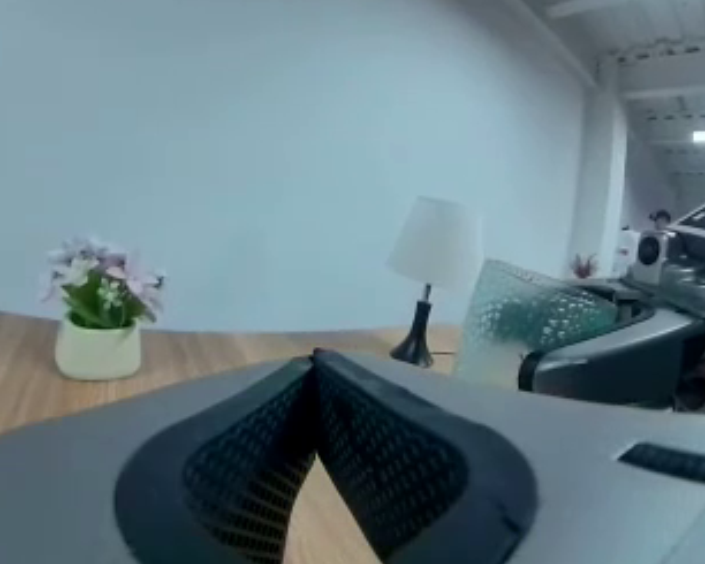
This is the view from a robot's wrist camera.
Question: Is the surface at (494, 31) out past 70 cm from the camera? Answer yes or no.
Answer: yes

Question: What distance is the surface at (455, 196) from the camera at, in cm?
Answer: about 158.2 cm

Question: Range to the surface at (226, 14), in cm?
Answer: about 81.7 cm

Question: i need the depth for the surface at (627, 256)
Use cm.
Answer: about 267.9 cm

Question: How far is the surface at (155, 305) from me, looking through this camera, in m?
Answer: about 0.416 m

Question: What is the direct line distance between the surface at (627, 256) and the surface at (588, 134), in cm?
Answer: about 114.3 cm

